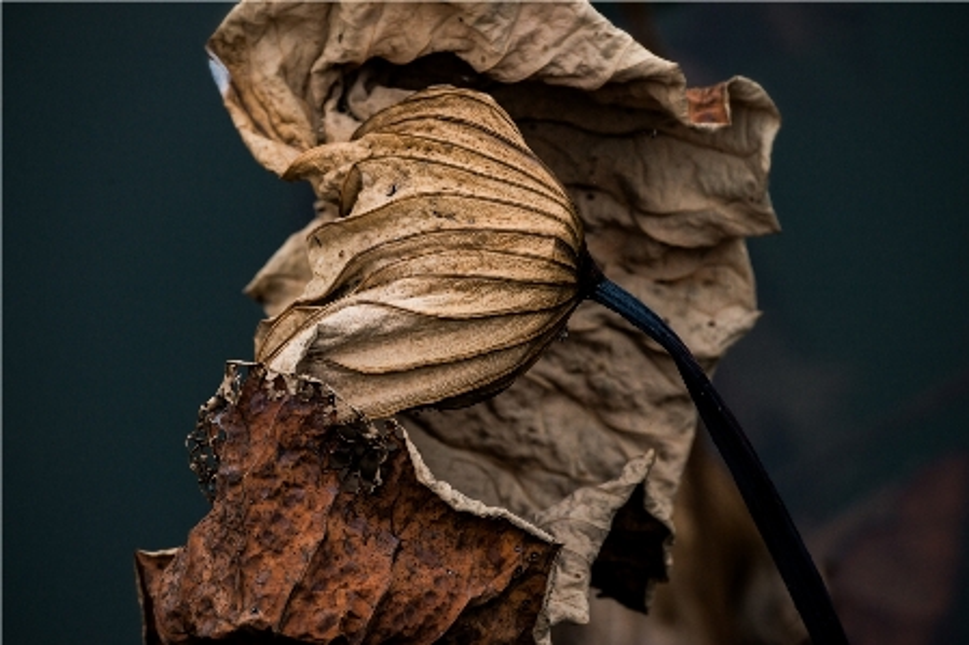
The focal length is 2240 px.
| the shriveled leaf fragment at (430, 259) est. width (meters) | 0.085 |
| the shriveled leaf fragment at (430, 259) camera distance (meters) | 0.581 |
